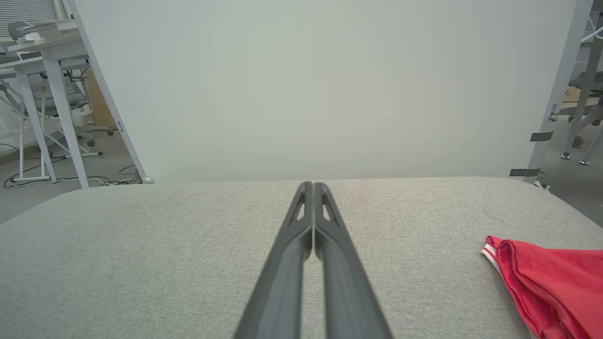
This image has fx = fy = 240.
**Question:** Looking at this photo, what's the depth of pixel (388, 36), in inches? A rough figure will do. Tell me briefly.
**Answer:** The z-distance from the camera to pixel (388, 36) is 20 in.

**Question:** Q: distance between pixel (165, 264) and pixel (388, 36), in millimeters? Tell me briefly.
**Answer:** The estimated distance from pixel (388, 36) to pixel (165, 264) is 586 mm.

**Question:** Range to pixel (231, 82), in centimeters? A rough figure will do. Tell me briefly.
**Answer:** Pixel (231, 82) appears at a camera distance of 64 cm.

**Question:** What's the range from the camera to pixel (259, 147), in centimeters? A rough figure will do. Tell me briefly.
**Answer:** From where the picture was taken, pixel (259, 147) is about 72 cm away.

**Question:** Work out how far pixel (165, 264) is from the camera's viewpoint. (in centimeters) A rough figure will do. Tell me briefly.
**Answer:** Along the camera's viewing axis, pixel (165, 264) is 30 cm out.

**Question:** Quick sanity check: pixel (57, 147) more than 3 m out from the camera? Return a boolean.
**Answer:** false

